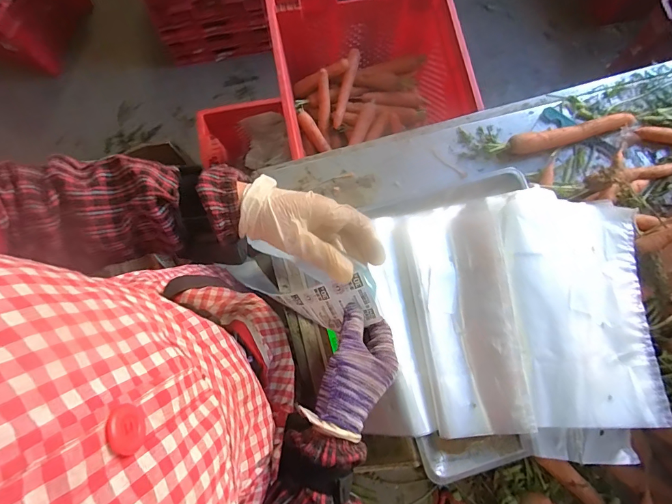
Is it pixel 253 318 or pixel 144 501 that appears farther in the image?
pixel 253 318

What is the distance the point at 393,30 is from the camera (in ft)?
3.374

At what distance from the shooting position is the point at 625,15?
4.926 feet

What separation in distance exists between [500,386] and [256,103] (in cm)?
104.3

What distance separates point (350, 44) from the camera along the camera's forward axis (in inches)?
41.52

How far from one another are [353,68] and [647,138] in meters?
0.648

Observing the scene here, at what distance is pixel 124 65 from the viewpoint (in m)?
1.579

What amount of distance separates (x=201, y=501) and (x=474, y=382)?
334 millimetres

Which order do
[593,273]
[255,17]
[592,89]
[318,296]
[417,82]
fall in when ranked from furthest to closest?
[255,17], [417,82], [592,89], [593,273], [318,296]

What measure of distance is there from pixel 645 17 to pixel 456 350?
1.782 m

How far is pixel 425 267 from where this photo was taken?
0.474 metres

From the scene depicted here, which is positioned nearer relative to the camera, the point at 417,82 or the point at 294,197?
the point at 294,197

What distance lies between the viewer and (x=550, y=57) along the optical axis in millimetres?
1640

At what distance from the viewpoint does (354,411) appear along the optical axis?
35.8 centimetres

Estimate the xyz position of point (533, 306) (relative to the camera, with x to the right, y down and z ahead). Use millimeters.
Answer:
(234, 65, 451)

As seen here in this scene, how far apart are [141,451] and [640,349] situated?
1.760ft

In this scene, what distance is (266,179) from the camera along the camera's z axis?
35.9 cm

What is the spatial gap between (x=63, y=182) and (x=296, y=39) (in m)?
0.888

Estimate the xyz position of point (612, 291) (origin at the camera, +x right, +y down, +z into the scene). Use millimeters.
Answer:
(346, 50, 476)

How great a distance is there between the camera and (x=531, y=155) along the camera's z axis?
2.055ft

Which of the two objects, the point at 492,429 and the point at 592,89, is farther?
the point at 592,89

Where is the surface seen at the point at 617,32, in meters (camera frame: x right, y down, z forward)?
(1.128, -0.879, 1.524)

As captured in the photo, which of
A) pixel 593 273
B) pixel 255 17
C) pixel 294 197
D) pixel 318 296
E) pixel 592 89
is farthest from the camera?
pixel 255 17
